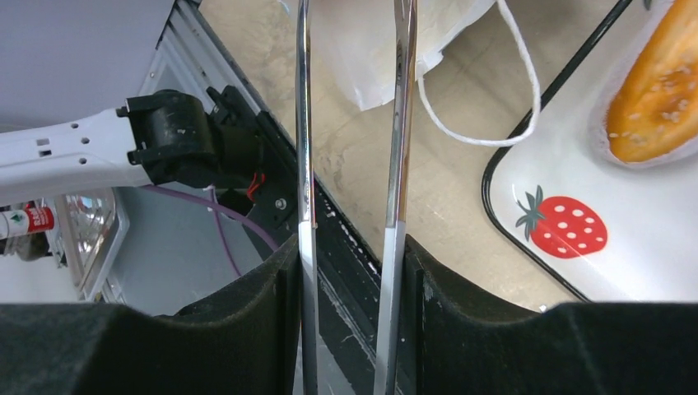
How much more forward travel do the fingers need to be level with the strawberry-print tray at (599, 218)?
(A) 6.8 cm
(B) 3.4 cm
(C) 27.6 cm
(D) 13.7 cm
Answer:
A
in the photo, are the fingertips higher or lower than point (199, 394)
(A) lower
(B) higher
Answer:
B
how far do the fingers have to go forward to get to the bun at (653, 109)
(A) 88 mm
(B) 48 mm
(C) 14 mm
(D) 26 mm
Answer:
A
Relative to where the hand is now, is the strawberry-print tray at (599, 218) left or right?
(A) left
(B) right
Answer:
B
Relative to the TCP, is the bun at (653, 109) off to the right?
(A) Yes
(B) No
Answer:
A
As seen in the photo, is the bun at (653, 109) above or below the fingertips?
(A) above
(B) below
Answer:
A
